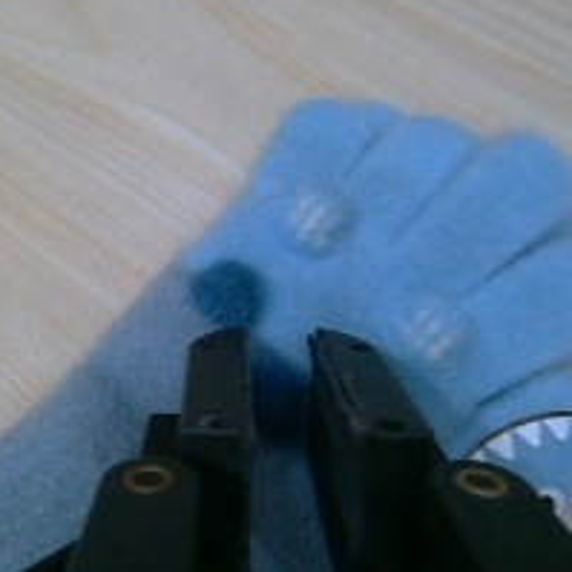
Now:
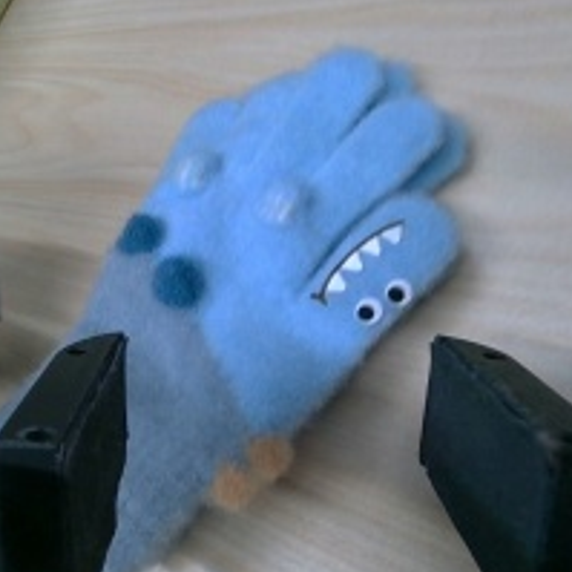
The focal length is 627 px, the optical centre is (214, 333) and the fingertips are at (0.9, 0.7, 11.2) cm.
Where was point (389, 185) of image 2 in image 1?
[561, 357]
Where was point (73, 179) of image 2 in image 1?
[60, 85]
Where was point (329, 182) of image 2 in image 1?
[490, 320]
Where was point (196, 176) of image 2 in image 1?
[325, 232]
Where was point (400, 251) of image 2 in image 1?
[566, 453]
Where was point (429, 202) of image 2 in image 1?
out of view
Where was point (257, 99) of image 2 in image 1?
[404, 139]
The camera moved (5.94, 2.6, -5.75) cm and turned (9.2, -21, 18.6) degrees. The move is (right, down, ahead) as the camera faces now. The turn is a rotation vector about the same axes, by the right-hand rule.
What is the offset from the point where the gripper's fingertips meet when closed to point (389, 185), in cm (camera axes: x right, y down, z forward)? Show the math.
Same point in image 1: (561, 357)
Lens distortion: small
Corrected for the turn = (561, 357) rotated by (-9.2, 21, -18.6) degrees = (962, 285)
Shift in x = 962 − 389 = 573 px
Pixels from centre = 962 − 214 = 748 px
Depth = (focal length × move right − pixels from centre × move ahead) / shift = (627 × 5.94 − 748 × (-5.75)) / 573 = (3724.38 − (-4301)) / 573 = 8025.38 / 573 = 14.0 cm
Right of the camera = (x − centre x) × depth / focal length = (389 − 214) × 14.0 / 627 = 3.9 cm
Down from the camera = (y − centre y) × depth / focal length = (185 − 333) × 14.0 / 627 = -3.3 cm
Offset = (right, down, depth) − fingertips = (3.9, -3.3, 14.0) − (0.9, 0.7, 11.2) = (3.0, -4.0, 2.8) cm
Would closing now pinch that exact spot? no
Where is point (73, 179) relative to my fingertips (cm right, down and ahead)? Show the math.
Same point in image 1: (60, 85)
Lens distortion: small
Corrected for the turn = (60, 85) rotated by (-9.2, 21, -18.6) degrees = (242, 222)
Shift in x = 242 − 73 = 169 px
Pixels from centre = 242 − 214 = 28 px
Depth = (focal length × move right − pixels from centre × move ahead) / shift = (627 × 5.94 − 28 × (-5.75)) / 169 = (3724.38 − (-161)) / 169 = 3885.38 / 169 = 23.0 cm
Right of the camera = (x − centre x) × depth / focal length = (73 − 214) × 23.0 / 627 = -5.2 cm
Down from the camera = (y − centre y) × depth / focal length = (179 − 333) × 23.0 / 627 = -5.6 cm
Offset = (right, down, depth) − fingertips = (-5.2, -5.6, 23.0) − (0.9, 0.7, 11.2) = (-6.1, -6.3, 11.8) cm
Would closing now pinch that exact spot? no
